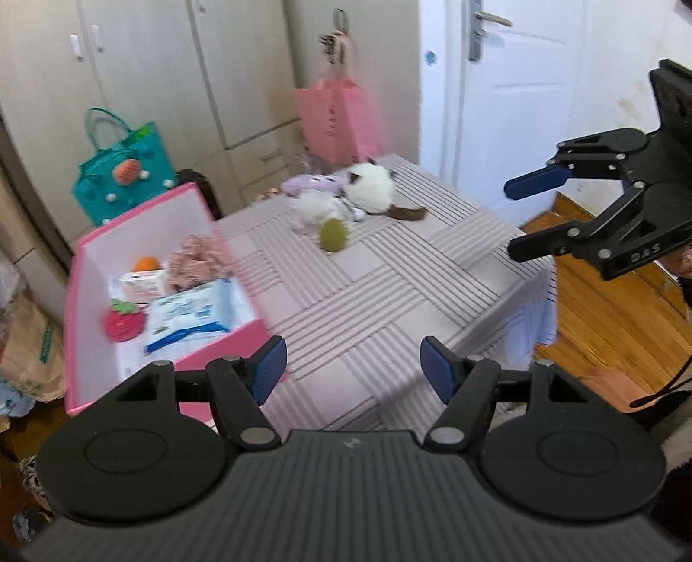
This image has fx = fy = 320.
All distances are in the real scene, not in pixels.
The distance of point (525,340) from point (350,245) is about 30.8 cm.
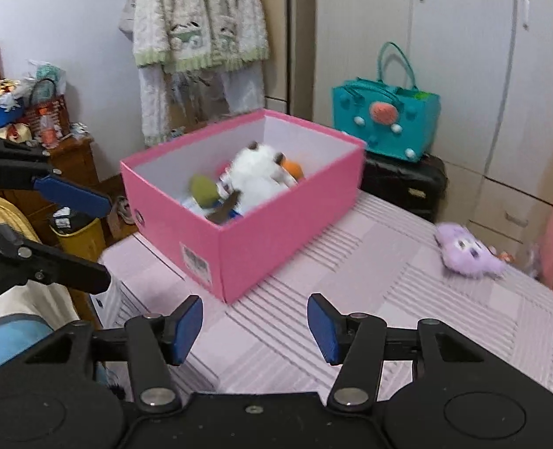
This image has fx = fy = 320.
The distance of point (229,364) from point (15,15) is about 167.1 cm.
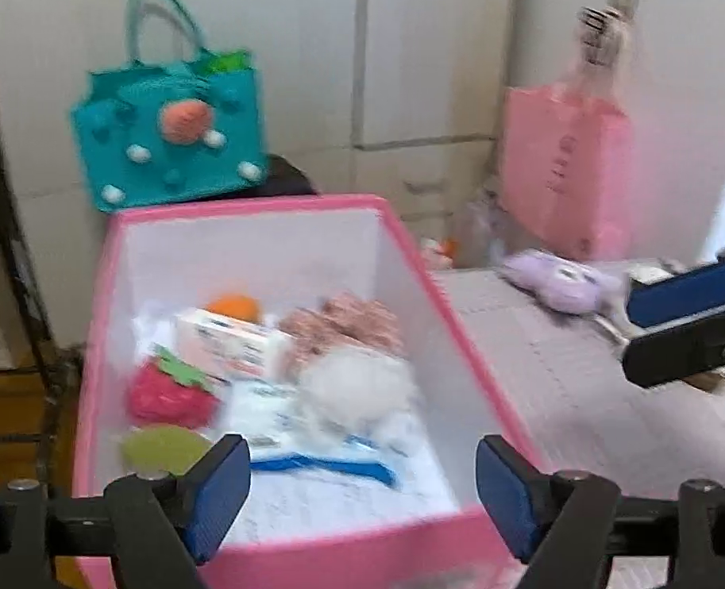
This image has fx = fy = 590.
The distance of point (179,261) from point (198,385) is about 11.4 cm.
